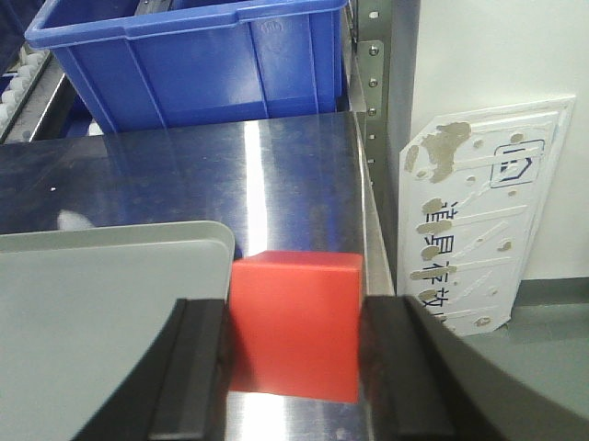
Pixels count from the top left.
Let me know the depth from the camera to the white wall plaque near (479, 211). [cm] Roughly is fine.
I'd say 97 centimetres.
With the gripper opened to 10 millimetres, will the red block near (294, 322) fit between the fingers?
No
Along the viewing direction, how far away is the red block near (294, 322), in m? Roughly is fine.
The red block near (294, 322) sits about 0.11 metres away.
